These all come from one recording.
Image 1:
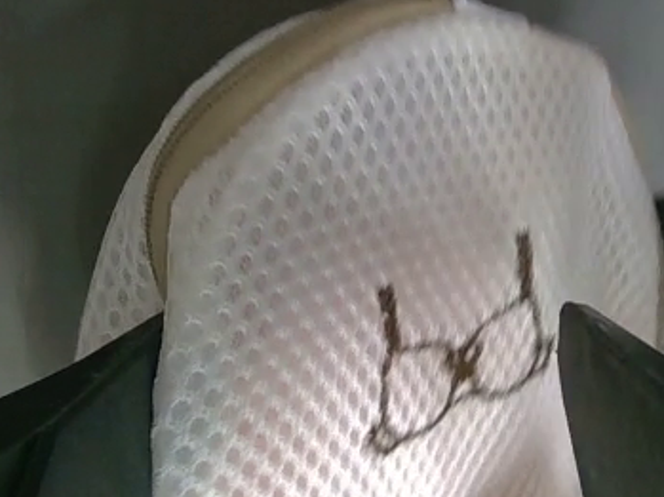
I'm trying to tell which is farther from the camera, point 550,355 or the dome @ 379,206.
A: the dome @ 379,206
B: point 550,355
B
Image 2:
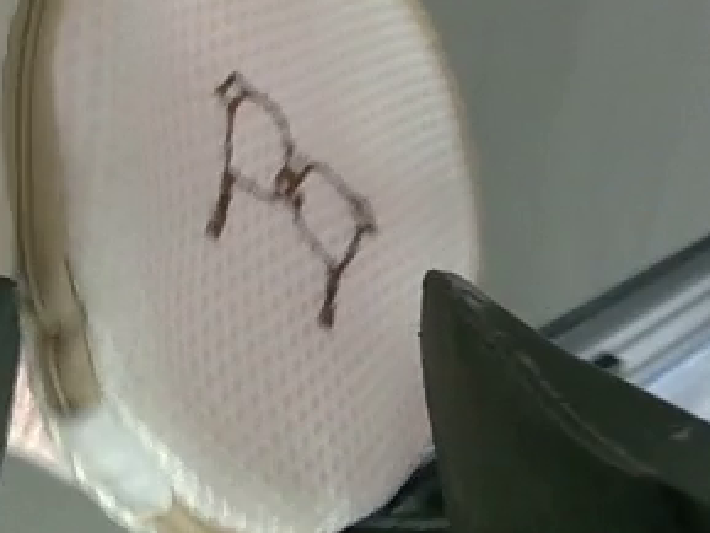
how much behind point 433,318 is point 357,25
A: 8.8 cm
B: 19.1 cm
A
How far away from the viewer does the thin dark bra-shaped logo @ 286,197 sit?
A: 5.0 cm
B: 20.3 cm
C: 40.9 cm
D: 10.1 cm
B
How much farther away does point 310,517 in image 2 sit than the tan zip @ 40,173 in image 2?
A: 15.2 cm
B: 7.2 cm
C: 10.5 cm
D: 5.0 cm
D
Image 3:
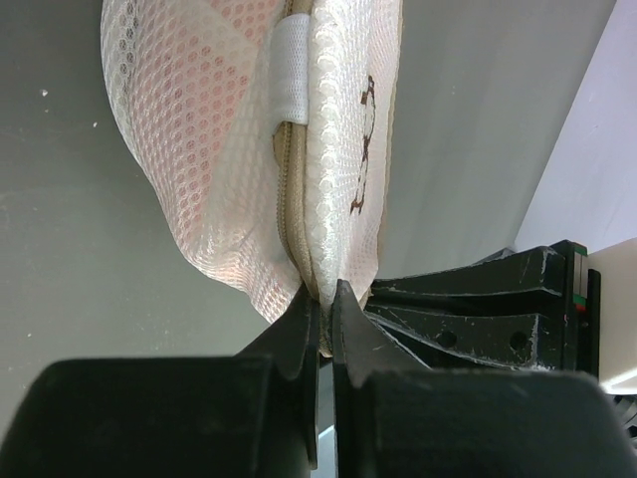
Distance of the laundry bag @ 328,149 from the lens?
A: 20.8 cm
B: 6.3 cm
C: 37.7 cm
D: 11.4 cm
D
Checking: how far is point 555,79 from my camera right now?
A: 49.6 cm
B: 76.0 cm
A
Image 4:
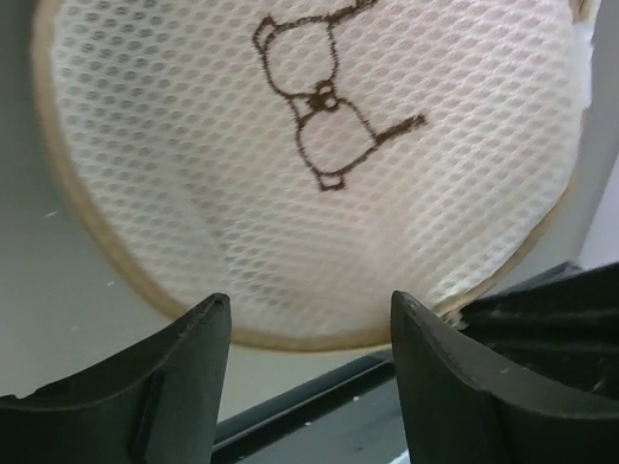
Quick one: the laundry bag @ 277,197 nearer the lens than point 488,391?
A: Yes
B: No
B
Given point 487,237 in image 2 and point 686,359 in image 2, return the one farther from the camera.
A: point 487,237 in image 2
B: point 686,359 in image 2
B
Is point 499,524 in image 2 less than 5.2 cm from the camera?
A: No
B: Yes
A
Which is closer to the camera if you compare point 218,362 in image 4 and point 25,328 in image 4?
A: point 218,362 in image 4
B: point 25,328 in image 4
A
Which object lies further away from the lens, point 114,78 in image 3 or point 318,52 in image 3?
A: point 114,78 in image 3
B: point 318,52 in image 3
A
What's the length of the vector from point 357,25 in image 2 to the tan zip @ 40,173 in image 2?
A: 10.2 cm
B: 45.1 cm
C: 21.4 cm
A
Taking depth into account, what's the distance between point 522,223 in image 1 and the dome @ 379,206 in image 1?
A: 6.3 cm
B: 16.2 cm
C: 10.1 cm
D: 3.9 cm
D
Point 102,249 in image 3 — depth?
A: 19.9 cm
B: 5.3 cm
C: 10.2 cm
A
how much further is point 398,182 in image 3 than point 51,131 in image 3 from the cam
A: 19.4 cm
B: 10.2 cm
A
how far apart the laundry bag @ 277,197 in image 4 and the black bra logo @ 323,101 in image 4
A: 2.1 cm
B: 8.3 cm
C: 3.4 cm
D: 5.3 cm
C
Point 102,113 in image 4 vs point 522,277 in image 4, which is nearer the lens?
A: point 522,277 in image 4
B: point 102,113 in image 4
B
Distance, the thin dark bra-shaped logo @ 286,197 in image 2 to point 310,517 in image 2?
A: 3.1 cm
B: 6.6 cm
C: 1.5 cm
B
